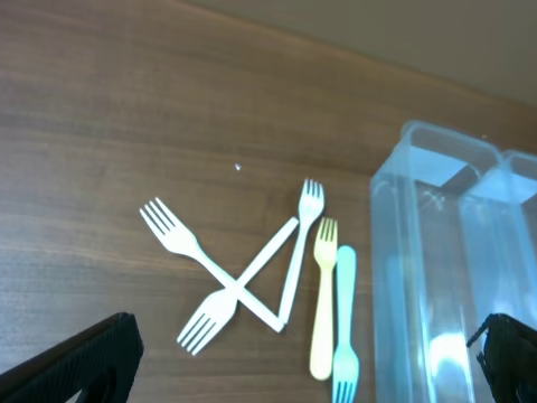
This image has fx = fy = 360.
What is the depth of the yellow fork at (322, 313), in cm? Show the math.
True span ≈ 16.5 cm
Endpoints: (320, 380), (326, 217)
Span in pixels = √((326 − 320)² + (380 − 217)²) = 163 px
Depth = focal length × true span / span in pixels = 360 × 16.5 / 163 = 36.4 cm
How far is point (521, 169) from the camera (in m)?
0.451
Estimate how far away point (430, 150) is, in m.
0.424
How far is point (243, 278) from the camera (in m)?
0.345
